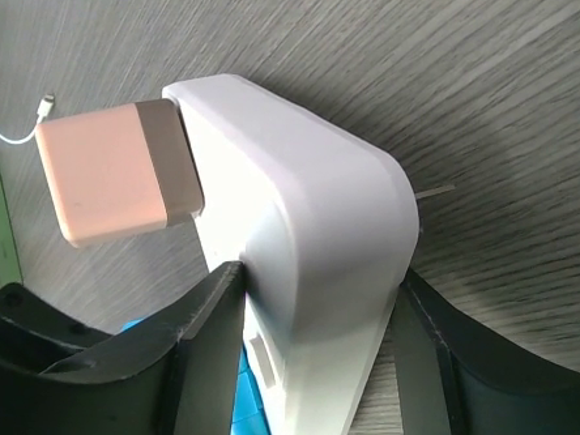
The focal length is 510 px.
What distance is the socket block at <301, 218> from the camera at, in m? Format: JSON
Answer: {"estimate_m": 0.108}
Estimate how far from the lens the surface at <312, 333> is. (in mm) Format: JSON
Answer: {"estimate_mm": 126}
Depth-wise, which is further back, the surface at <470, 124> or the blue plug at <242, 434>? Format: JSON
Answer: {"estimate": "blue plug at <242, 434>"}
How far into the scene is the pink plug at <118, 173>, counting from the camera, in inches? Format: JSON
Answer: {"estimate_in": 6.5}
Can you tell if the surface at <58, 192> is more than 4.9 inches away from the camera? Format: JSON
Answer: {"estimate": true}
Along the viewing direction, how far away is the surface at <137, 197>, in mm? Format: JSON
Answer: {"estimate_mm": 165}
